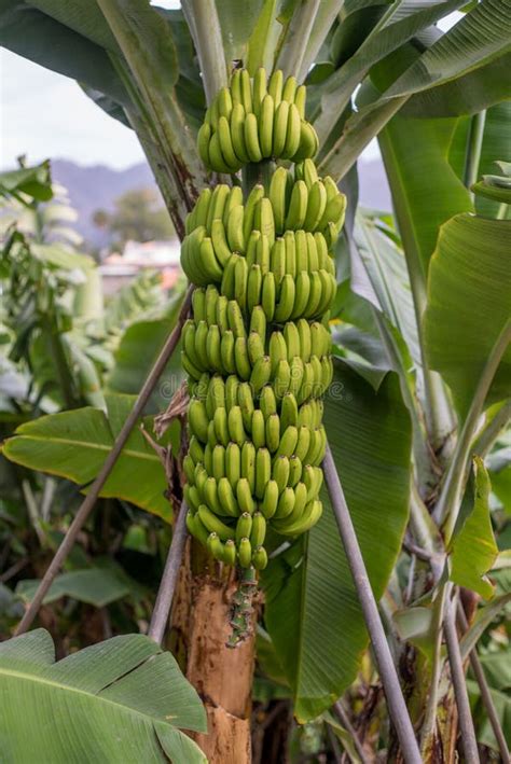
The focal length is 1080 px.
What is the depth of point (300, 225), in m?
2.16
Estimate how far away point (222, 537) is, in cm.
212.1
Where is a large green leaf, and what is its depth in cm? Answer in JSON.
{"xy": [321, 561], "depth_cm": 263.8}
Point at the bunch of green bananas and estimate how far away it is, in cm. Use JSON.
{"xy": [259, 336], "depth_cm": 209.6}
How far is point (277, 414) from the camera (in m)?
2.12
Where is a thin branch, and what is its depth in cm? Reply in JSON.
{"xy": [106, 468], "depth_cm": 248.9}
